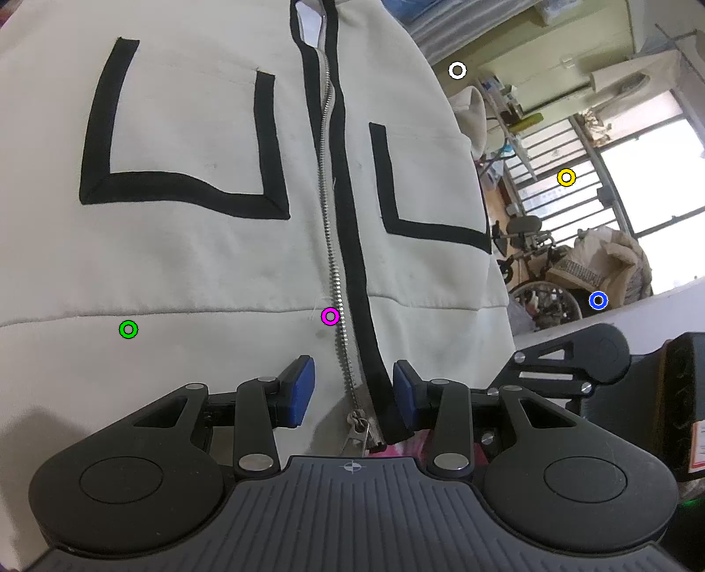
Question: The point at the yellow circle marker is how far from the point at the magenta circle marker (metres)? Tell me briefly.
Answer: 3.36 m or so.

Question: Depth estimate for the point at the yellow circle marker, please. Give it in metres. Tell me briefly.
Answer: Roughly 2.59 m.

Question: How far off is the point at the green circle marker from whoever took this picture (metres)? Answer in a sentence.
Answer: I'd say 0.12 m.

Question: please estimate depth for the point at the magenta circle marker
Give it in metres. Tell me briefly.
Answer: Looks like 0.19 m.

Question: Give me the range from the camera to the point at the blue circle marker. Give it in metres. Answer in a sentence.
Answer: I'd say 1.18 m.

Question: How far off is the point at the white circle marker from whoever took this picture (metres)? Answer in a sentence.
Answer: It's about 1.49 m away.

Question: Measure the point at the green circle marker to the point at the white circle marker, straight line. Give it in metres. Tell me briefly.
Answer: About 1.99 m.

